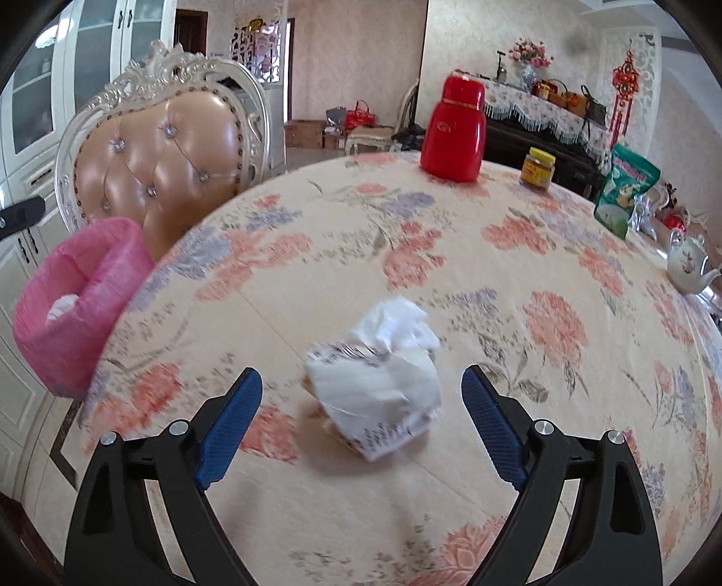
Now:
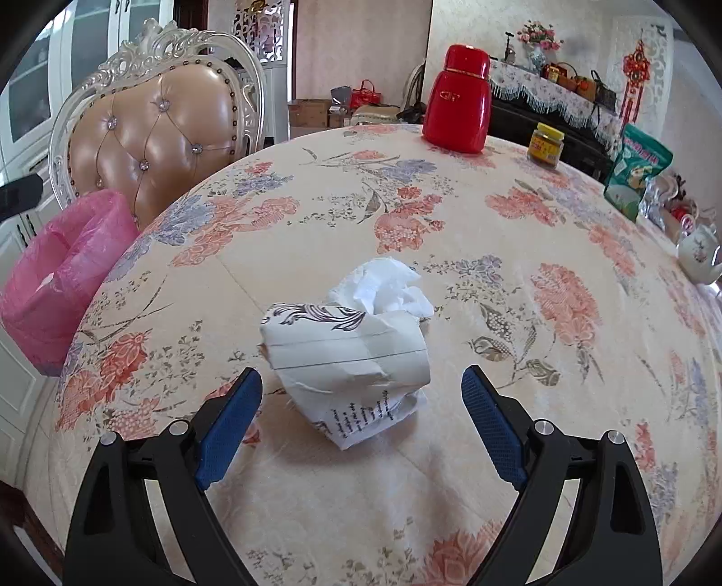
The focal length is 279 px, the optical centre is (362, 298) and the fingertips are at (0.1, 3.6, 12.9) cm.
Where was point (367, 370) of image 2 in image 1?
[393, 397]
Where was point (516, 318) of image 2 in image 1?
[510, 345]
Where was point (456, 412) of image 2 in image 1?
[461, 428]
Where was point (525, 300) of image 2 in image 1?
[517, 328]
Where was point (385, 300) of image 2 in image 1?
[400, 336]
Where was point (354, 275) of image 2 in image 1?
[372, 315]
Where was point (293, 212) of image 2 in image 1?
[307, 249]
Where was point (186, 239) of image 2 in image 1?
[206, 273]
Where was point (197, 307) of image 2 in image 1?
[226, 341]
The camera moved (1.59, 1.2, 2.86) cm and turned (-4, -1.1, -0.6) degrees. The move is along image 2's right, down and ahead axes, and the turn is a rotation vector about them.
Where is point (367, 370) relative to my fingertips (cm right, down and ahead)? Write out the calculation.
Same point in image 1: (393, 397)
Lens distortion: small
With the camera's turn undone = (393, 397) rotated by (4, 1.1, 0.6) degrees = (397, 376)
Shift in x = 397 - 367 = 30 px
Pixels from centre = 397 - 362 = 35 px
Depth = (focal length × move right - pixels from centre × move ahead) / shift = (279 × 1.59 - 35 × 2.86) / 30 = (443.61 - 100.1) / 30 = 343.51 / 30 = 11.5 cm
Right of the camera = (x - centre x) × depth / focal length = (367 - 362) × 11.5 / 279 = 0.2 cm
Down from the camera = (y - centre y) × depth / focal length = (370 - 298) × 11.5 / 279 = 3.0 cm
Offset = (right, down, depth) - fingertips = (0.2, 3.0, 11.5) - (0.1, 3.6, 12.9) = (0.1, -0.6, -1.4) cm
If I closed now, would that point be between the fingertips? yes
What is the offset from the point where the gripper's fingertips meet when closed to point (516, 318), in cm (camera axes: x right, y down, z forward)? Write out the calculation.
Same point in image 1: (510, 345)
Lens distortion: too large to triangulate
Depth ≈ 19.4 cm
Right of the camera ≈ 12.1 cm
Down from the camera ≈ 1.6 cm
Offset = (right, down, depth) - fingertips = (12.1, 1.6, 19.4) - (0.1, 3.6, 12.9) = (12.0, -2.0, 6.5) cm
If I closed now, would that point be between the fingertips? no
